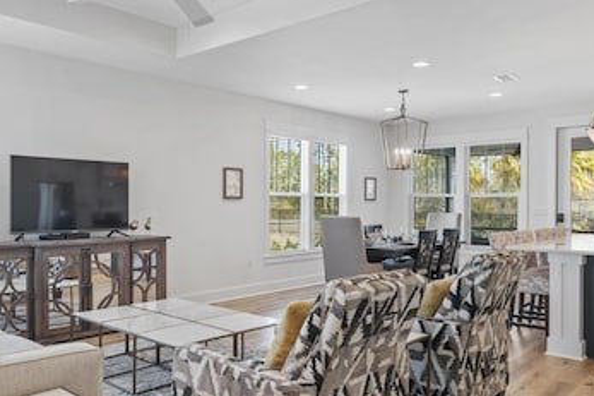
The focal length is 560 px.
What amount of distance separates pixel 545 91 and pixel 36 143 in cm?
583

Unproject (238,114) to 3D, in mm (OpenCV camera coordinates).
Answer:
(-742, -1049, 6968)

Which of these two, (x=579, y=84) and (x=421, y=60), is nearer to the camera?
(x=421, y=60)

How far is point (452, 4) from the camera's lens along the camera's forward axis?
13.0ft

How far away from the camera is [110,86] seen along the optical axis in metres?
5.48

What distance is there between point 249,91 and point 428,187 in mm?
4025

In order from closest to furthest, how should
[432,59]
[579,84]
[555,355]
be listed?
[555,355] < [432,59] < [579,84]

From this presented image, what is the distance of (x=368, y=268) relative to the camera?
635 centimetres

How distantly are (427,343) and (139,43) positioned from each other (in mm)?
3454

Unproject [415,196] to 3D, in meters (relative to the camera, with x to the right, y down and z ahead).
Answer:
(1.96, -0.03, 9.67)

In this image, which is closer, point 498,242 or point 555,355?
point 555,355

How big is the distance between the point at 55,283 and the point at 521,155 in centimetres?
670

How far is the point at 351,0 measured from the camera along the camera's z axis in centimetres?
391

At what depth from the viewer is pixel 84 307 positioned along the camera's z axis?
4673 millimetres

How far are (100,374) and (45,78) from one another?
3.52 meters

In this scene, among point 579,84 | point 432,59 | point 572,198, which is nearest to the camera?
point 432,59

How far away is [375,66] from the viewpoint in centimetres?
565

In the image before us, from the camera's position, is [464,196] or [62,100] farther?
[464,196]

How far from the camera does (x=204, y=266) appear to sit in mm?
6504

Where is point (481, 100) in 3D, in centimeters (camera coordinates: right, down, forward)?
(240, -128, 761)

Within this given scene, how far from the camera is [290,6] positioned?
4.24 meters

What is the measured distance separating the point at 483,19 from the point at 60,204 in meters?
3.81

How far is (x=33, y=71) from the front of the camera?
4.82m
